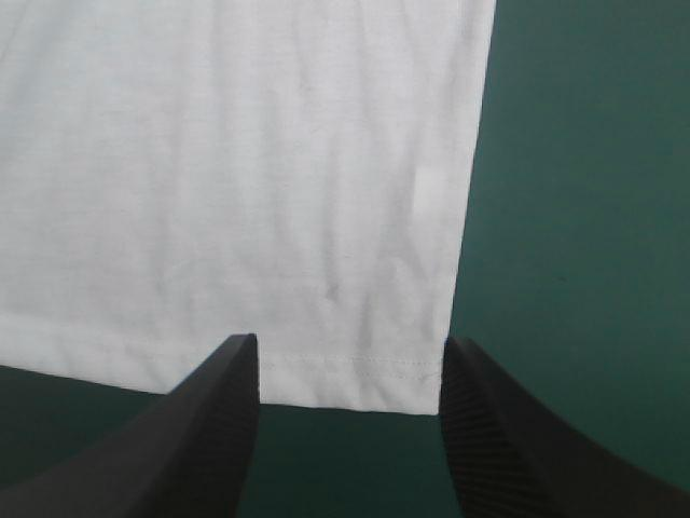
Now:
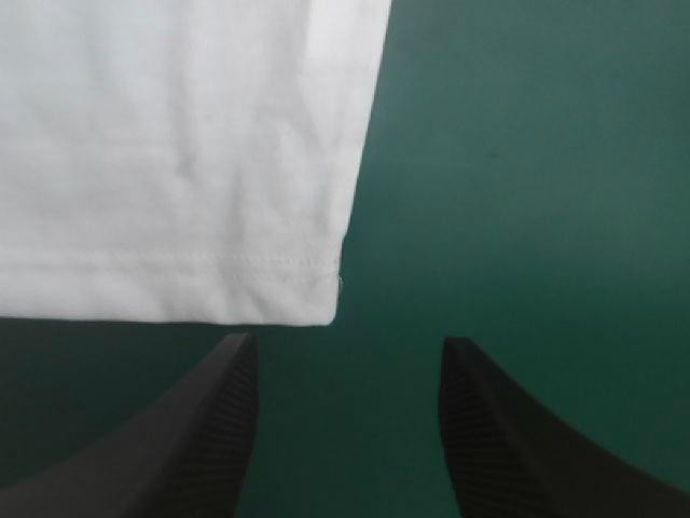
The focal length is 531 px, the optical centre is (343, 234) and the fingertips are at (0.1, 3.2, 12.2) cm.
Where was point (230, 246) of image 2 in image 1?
[362, 350]
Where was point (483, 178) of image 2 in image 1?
[555, 296]
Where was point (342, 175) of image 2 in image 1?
[441, 296]
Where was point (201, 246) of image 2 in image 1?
[342, 350]
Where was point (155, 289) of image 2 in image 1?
[311, 382]
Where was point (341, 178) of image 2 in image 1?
[440, 298]
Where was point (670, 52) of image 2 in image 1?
out of view
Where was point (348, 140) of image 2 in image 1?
[445, 270]
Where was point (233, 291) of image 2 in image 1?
[364, 385]
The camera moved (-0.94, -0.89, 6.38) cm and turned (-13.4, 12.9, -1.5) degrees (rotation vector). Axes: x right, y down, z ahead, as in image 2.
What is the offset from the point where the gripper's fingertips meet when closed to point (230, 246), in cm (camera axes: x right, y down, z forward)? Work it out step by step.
Match in image 1: (362, 350)
Lens distortion: small
With the camera's turn undone = (362, 350) rotated by (13.4, -12.9, 1.5) degrees = (240, 223)
Parallax in y = 223 - 246 = -23 px
Pixels from centre = 223 - 234 = -11 px
Depth = (focal length * move down - pixels from centre * move ahead) / parallax = (531 * (-0.89) - (-11) * 6.38) / (-23) = (-472.59 - (-70.18)) / (-23) = -402.41 / (-23) = 17.5 cm
Right of the camera = (x - centre x) * depth / focal length = (230 - 343) * 17.5 / 531 = -3.7 cm
Down from the camera = (y - centre y) * depth / focal length = (246 - 234) * 17.5 / 531 = 0.4 cm
From the fingertips = (right, down, depth) - fingertips = (-3.7, 0.4, 17.5) - (0.1, 3.2, 12.2) = (-3.8, -2.8, 5.3) cm
Between the fingers? no
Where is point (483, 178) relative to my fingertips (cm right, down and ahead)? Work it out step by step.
Match in image 1: (555, 296)
Lens distortion: small
With the camera's turn undone = (555, 296) rotated by (13.4, -12.9, 1.5) degrees = (425, 174)
Parallax in x = 425 - 483 = -58 px
Pixels from centre = 425 - 343 = 82 px
Depth = (focal length * move right - pixels from centre * move ahead) / parallax = (531 * (-0.94) - 82 * 6.38) / (-58) = (-499.14 - 523.16) / (-58) = -1022.3 / (-58) = 17.6 cm
Right of the camera = (x - centre x) * depth / focal length = (483 - 343) * 17.6 / 531 = 4.6 cm
Down from the camera = (y - centre y) * depth / focal length = (178 - 234) * 17.6 / 531 = -1.9 cm
From the fingertips = (right, down, depth) - fingertips = (4.6, -1.9, 17.6) - (0.1, 3.2, 12.2) = (4.5, -5.1, 5.4) cm
Between the fingers? no
